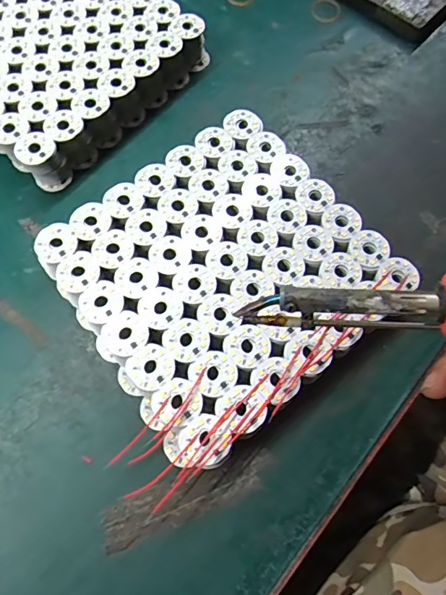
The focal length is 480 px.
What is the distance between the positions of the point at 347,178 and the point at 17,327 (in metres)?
0.307

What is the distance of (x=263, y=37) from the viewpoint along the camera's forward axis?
1.621 feet

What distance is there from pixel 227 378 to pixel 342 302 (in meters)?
0.118

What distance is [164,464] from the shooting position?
13.45 inches

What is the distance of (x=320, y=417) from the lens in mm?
354

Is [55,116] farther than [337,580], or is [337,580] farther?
[55,116]

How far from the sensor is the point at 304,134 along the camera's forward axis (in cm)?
44.9

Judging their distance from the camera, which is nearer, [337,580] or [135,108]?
[337,580]

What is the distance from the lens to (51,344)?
37.5 cm

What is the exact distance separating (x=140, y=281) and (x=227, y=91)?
0.223 meters

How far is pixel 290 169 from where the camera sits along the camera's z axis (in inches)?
15.69

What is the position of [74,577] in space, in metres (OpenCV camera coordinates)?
(-0.095, 0.180, 0.318)

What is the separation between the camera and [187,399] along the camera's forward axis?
329mm

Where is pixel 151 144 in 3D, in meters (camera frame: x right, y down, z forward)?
(-0.065, -0.139, 0.439)

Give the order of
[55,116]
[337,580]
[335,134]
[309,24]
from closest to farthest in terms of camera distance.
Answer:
1. [337,580]
2. [55,116]
3. [335,134]
4. [309,24]

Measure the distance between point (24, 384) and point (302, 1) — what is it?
18.64 inches

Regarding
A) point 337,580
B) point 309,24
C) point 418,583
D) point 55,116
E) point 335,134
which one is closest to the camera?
point 418,583

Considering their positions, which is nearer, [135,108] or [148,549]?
[148,549]

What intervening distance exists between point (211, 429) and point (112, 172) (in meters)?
0.241

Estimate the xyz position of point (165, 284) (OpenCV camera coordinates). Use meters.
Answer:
(-0.043, -0.010, 0.362)

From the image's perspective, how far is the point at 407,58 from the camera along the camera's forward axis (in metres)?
0.484

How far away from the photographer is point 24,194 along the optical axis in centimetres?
42.6
